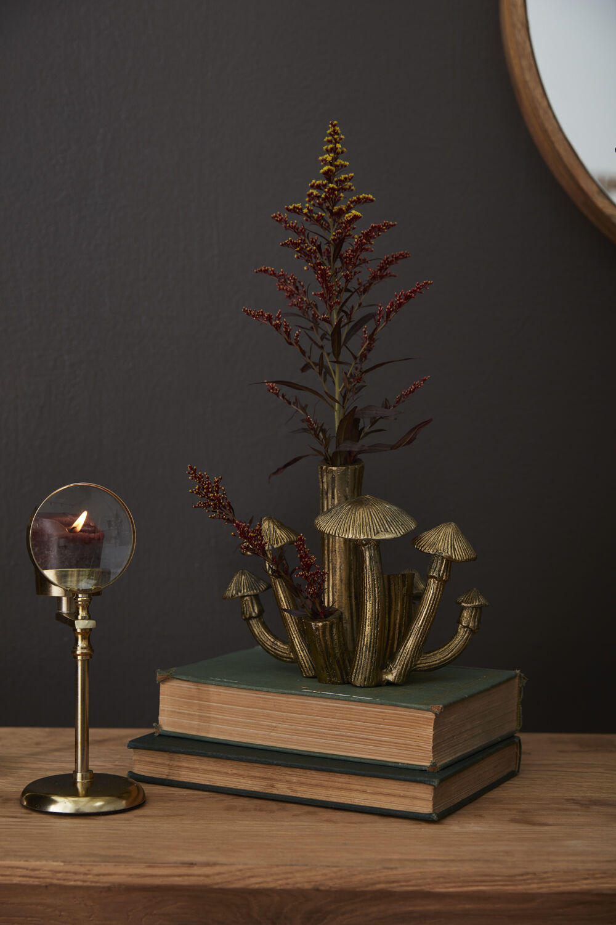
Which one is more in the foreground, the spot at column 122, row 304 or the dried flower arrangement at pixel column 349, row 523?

The dried flower arrangement at pixel column 349, row 523

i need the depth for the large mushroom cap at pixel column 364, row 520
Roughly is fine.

926mm

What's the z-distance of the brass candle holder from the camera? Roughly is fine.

927mm

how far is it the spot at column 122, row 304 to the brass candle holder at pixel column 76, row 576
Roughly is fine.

335mm

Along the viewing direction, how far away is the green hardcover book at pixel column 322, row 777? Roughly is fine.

913mm

